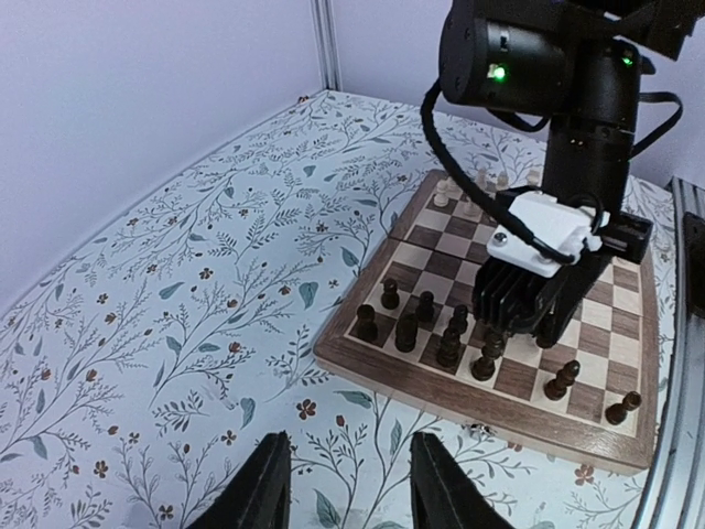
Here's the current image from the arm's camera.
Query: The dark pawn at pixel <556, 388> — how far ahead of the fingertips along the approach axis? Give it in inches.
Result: 4.3in
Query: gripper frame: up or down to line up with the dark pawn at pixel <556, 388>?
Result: down
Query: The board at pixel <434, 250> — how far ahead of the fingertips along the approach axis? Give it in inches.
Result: 10.4in
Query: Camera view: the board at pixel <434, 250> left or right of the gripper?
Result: right
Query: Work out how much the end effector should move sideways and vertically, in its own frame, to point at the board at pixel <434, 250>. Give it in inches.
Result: 3.2in right, then 2.3in down
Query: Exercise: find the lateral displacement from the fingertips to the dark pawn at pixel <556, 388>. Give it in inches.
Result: 5.9in right
